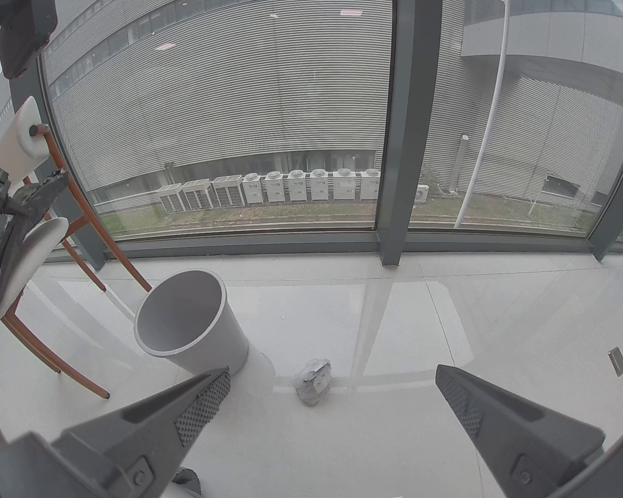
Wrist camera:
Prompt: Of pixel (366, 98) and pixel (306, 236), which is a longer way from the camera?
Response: pixel (306, 236)

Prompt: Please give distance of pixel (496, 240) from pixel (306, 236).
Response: approx. 86.9 centimetres

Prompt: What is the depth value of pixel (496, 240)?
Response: approx. 79.4 centimetres

